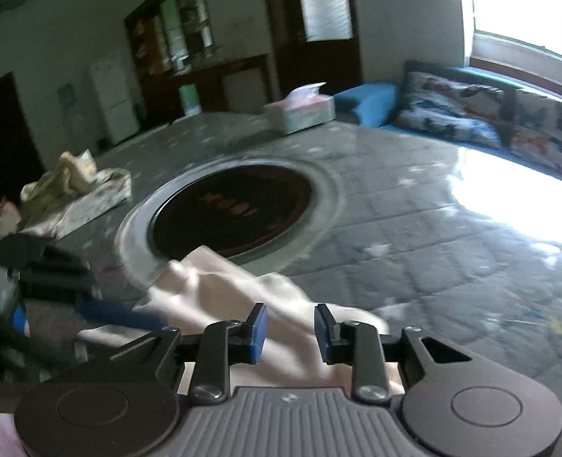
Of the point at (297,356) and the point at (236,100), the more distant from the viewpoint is the point at (236,100).
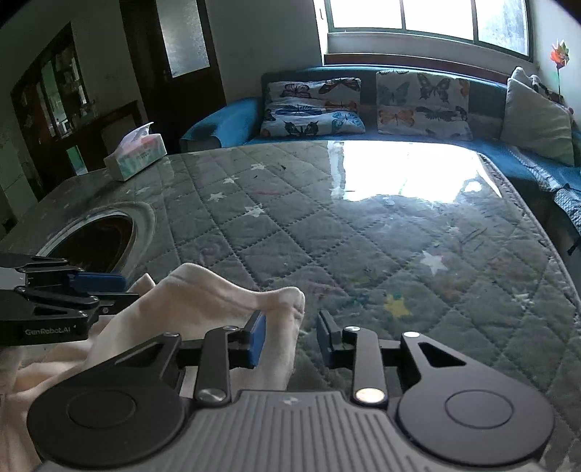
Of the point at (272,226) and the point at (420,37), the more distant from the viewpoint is the point at (420,37).
